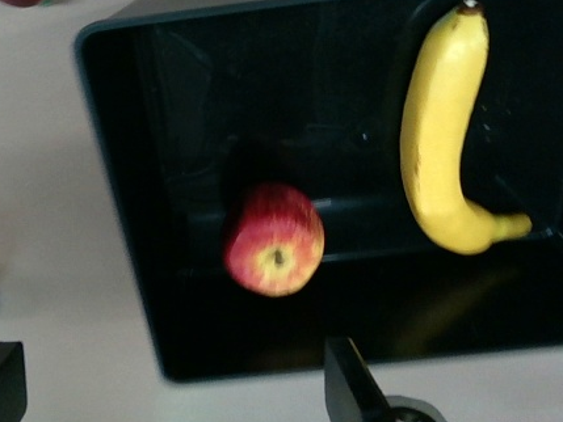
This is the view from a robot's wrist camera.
camera view, up or down, to get the fingers pointed at the box at (x=227, y=88)
a) down
b) up
Answer:
b
How far apart are the jaw tips and the banana at (x=458, y=224)?
a) 17.6 in
b) 6.1 in
c) 10.3 in
d) 3.6 in
Answer:
c
What's the depth to the box at (x=227, y=88)?
a) 13.4 in
b) 24.6 in
Answer:
a
For alignment with the red apple at (x=274, y=237), what lateral step should the arm take?
a) right: 2.0 in
b) left: 2.0 in
Answer:
a
